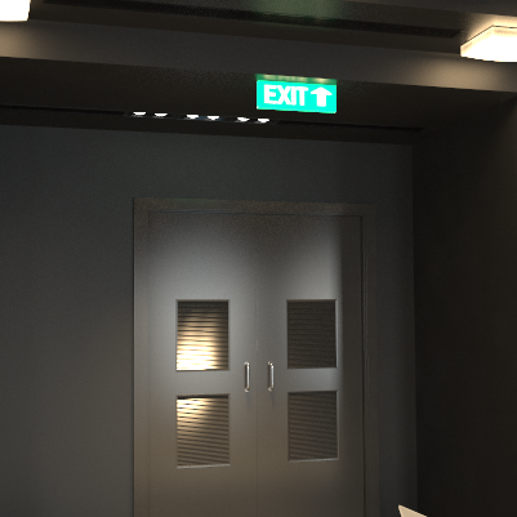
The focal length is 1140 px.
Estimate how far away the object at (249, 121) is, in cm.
884.4
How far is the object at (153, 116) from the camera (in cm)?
856.3
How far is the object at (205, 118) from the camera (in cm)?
870.3
